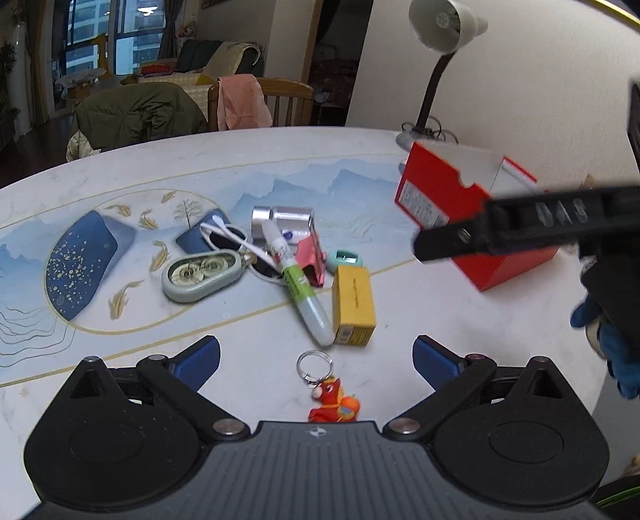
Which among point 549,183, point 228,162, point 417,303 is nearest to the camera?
point 417,303

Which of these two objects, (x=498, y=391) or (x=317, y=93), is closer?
(x=498, y=391)

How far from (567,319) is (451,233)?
1.258ft

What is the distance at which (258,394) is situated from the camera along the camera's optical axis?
21.2 cm

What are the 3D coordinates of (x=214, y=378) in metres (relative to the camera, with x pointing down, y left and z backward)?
(0.088, 0.080, -0.214)

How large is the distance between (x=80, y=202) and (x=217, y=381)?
1.181ft

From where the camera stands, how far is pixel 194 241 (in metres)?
0.322

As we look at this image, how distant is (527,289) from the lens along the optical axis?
366 millimetres

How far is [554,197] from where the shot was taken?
0.273 ft

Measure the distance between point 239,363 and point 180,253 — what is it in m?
0.150

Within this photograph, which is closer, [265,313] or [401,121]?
[265,313]

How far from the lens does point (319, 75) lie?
326.2 cm

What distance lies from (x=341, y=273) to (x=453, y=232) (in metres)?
0.151

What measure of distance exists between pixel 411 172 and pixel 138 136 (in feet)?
3.629

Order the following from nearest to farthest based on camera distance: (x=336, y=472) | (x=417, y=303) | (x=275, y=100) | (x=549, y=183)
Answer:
(x=336, y=472), (x=417, y=303), (x=549, y=183), (x=275, y=100)

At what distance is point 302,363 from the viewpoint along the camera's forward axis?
0.238 meters

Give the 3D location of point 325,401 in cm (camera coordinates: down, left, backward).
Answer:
(10.1, -0.6, -20.8)

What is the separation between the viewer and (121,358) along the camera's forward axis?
0.205 m

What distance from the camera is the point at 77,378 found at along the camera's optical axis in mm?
67

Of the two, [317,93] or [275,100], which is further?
[317,93]

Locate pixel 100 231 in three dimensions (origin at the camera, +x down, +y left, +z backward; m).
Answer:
(-0.044, 0.273, -0.306)

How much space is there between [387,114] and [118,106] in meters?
1.078

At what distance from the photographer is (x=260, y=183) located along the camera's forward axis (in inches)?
17.26
